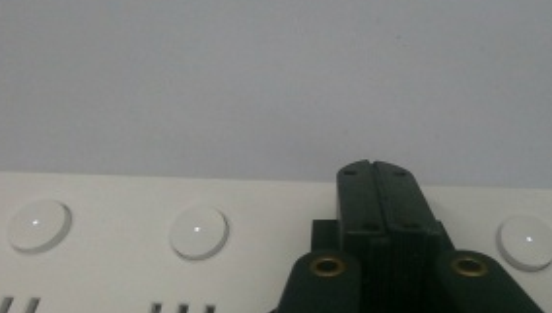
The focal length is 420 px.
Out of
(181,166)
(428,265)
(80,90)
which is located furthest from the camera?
(80,90)

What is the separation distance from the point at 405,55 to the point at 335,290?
0.491 feet

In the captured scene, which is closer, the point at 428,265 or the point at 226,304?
the point at 428,265

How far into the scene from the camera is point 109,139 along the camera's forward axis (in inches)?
6.83

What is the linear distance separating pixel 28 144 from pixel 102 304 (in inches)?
3.80

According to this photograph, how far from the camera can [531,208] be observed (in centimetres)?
10.8

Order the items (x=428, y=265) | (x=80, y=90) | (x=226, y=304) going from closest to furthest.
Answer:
(x=428, y=265)
(x=226, y=304)
(x=80, y=90)

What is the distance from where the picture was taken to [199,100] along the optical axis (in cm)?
18.2

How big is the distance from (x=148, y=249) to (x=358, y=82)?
112mm

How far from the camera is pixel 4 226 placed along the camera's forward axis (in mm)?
120

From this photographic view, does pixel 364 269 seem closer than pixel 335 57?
Yes

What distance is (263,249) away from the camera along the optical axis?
10.9 cm

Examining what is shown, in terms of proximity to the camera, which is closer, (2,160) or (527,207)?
(527,207)

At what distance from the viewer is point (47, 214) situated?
4.68 inches

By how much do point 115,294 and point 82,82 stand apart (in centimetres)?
11.7

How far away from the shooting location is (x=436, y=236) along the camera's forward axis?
0.237 feet

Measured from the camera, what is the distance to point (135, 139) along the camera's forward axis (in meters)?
0.173

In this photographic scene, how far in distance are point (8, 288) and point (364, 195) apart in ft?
0.296

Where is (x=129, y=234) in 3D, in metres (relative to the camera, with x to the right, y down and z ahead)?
(-0.038, 0.021, 0.116)

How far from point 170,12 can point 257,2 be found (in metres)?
0.043

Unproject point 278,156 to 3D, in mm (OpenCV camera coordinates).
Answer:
(2, 0, 162)

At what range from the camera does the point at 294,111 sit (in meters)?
0.174

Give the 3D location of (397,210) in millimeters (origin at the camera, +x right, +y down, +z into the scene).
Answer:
(24, 11, 80)
